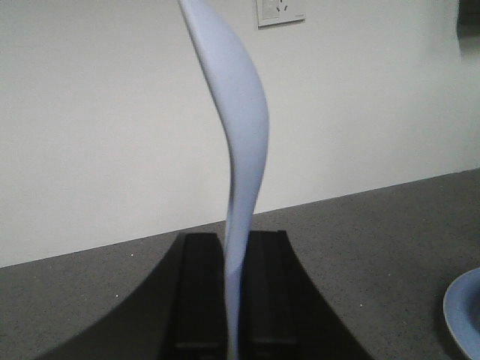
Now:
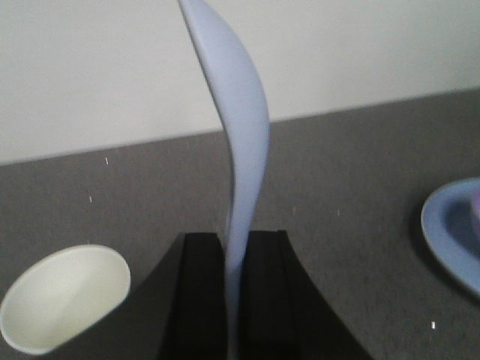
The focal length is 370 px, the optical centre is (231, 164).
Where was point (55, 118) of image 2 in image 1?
[87, 212]
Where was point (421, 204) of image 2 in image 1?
[443, 293]
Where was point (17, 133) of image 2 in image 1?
[51, 227]
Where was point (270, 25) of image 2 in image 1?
[283, 125]
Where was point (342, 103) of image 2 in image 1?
[357, 191]
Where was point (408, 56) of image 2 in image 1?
[416, 147]
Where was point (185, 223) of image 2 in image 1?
hidden
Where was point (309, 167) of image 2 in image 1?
[328, 257]
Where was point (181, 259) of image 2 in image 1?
on the gripper
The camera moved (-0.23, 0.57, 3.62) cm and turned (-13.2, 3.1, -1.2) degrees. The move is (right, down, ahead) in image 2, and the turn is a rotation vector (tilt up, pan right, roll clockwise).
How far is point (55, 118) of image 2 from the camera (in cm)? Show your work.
Same point in image 1: (87, 212)
Lens distortion: small
Without the rotation = (87, 212) rotated by (13.2, -3.1, 1.2) degrees = (64, 123)
Disparity in x = 64 - 55 = 9 px, too small to triangulate
Estimated depth ≈ 63.8 cm
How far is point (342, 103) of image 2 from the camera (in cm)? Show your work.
Same point in image 1: (357, 191)
Lens distortion: small
Without the rotation = (357, 191) rotated by (13.2, -3.1, 1.2) degrees = (336, 108)
Disparity in x = 336 - 342 = -6 px, too small to triangulate
Estimated depth ≈ 74.9 cm
